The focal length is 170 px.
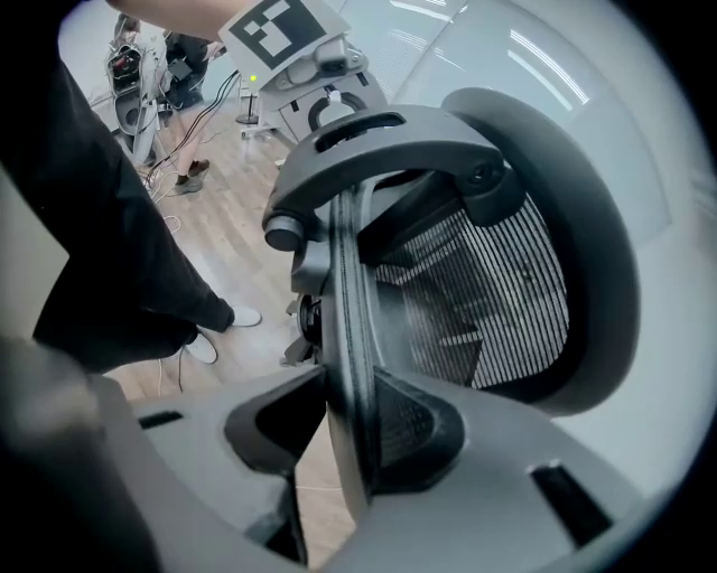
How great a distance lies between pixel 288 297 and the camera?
106.7cm

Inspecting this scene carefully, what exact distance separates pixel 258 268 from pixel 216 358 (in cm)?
62.5

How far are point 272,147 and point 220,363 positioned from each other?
7.481 feet

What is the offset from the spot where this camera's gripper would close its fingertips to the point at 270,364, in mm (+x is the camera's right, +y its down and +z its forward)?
(-499, 412, 765)

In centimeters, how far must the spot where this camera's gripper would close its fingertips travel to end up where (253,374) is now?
102.3

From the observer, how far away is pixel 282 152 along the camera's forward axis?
1.598 metres

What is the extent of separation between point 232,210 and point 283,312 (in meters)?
0.945

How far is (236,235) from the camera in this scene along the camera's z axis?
3.486 feet

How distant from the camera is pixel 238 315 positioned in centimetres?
89.3

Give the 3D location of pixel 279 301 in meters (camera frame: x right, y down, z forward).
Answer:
(-0.501, 0.108, 1.031)

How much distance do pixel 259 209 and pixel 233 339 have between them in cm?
101.9

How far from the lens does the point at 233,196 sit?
3.801 ft

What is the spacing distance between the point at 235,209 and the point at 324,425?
5.517 ft

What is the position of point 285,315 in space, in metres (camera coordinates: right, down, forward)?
(-0.457, 0.192, 1.015)

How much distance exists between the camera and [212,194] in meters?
1.084

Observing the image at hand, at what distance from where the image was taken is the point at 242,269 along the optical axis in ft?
3.290

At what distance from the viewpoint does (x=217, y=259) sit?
95.2 centimetres

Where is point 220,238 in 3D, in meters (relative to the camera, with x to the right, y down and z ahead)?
(-0.988, -0.333, 1.001)

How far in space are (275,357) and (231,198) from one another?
132.3cm

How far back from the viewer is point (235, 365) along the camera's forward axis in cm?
78.5
